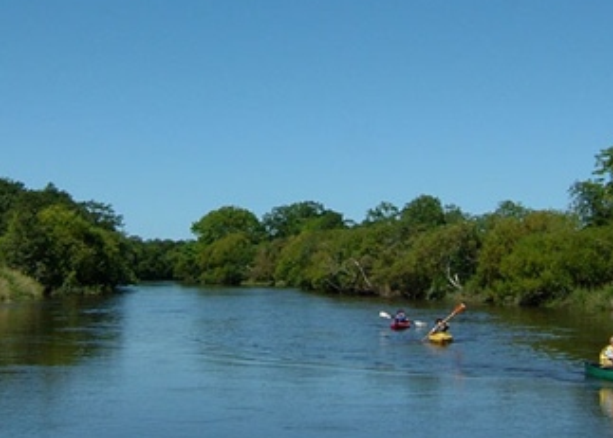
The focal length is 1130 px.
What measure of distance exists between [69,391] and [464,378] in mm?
11824

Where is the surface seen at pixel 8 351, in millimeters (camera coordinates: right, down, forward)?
(-10685, 4767, 40984)

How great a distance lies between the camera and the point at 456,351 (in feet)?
142

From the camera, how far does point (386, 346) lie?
4656cm

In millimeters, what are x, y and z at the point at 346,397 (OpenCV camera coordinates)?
(1055, 4703, 29829)

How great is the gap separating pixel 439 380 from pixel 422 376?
3.77 ft

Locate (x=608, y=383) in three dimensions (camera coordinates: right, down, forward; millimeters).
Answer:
(8690, 4756, 32343)

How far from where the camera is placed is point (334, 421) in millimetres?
25384

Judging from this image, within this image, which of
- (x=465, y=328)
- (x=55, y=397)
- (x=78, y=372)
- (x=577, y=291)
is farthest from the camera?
(x=577, y=291)

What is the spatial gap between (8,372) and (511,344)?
850 inches

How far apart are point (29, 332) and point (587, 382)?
27.3 metres

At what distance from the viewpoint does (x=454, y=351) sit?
1706 inches

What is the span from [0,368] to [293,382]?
9150 millimetres

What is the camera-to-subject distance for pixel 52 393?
29691 millimetres

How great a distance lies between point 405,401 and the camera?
29.2 m

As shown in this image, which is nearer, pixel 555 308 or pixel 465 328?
pixel 465 328

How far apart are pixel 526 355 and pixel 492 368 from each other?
4.90m

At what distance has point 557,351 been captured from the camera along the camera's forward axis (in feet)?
141

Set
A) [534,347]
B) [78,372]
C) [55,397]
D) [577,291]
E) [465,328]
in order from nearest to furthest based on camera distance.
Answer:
[55,397], [78,372], [534,347], [465,328], [577,291]

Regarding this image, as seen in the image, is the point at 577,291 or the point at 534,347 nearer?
the point at 534,347

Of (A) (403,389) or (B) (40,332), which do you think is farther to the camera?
(B) (40,332)

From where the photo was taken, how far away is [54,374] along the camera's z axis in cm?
3413

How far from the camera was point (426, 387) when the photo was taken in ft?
105
